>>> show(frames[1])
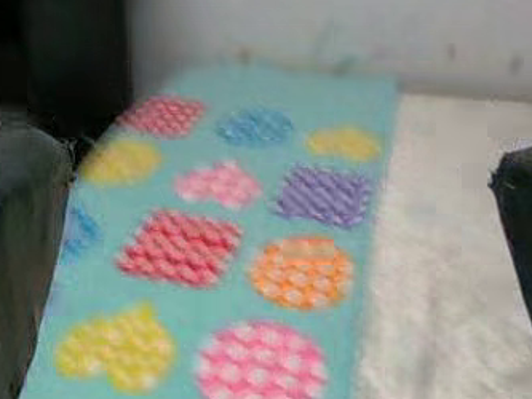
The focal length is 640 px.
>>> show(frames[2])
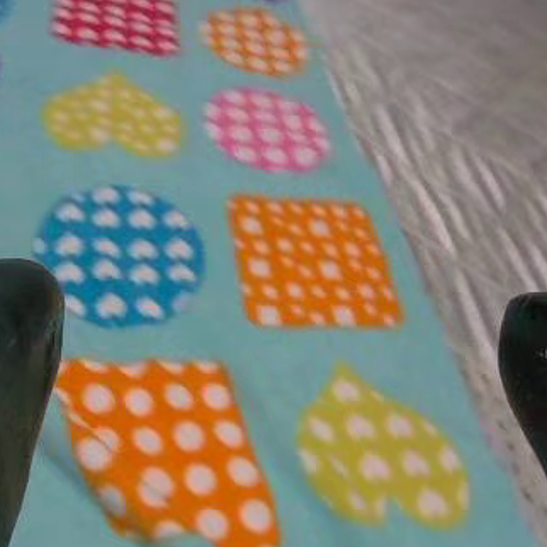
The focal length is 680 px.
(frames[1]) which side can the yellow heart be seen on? Left
